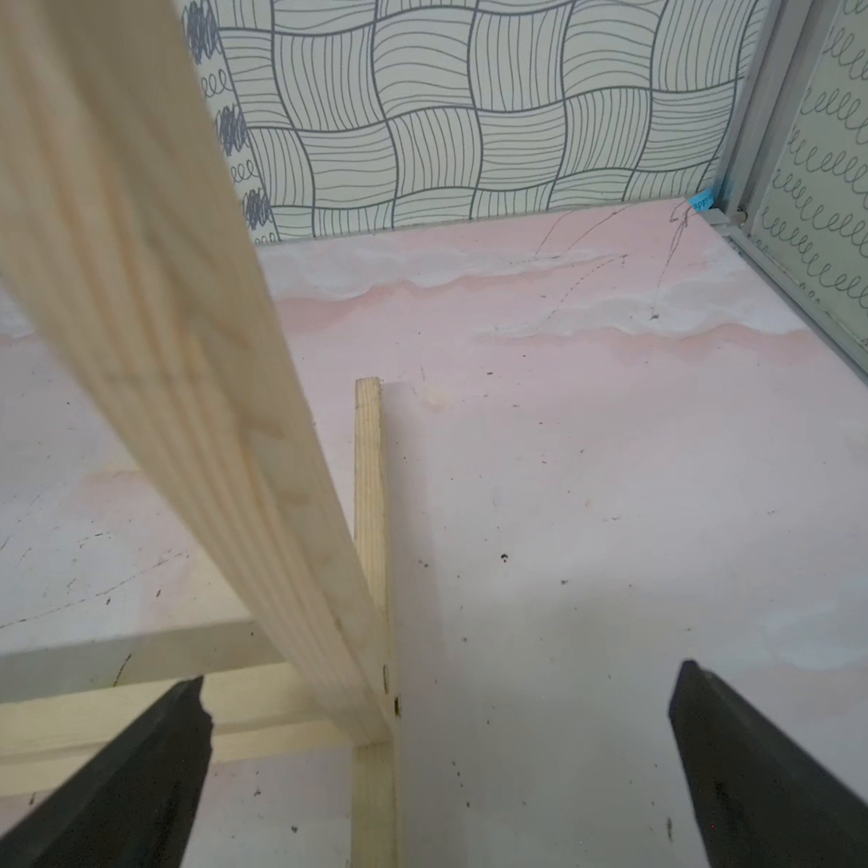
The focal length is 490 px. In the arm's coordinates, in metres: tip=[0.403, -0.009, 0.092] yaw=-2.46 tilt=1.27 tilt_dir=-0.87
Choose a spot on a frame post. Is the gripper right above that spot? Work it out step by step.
Frame post: at (87, 263)
Where the gripper would land: (452, 795)
Offset right in the picture ≈ -0.024 m
Offset up in the picture ≈ 0.003 m
Picture right, in the arm's axes = (cos(yaw), sin(yaw)) = (cos(-2.46), sin(-2.46)) = (-0.777, -0.630)
Picture up, in the arm's axes = (-sin(yaw), cos(yaw)) = (0.630, -0.777)
Move = offset right × picture right + offset up × picture up = -0.024 × (-0.777, -0.630) + 0.003 × (0.630, -0.777) = (0.021, 0.013) m
Target = tip + move = (0.403, -0.009) + (0.021, 0.013) = (0.424, 0.004) m
Distance to move = √(0.021² + 0.013²) = 0.025 m
Lined up (within 0.02 m)? 0.025 ≥ 0.02, so no
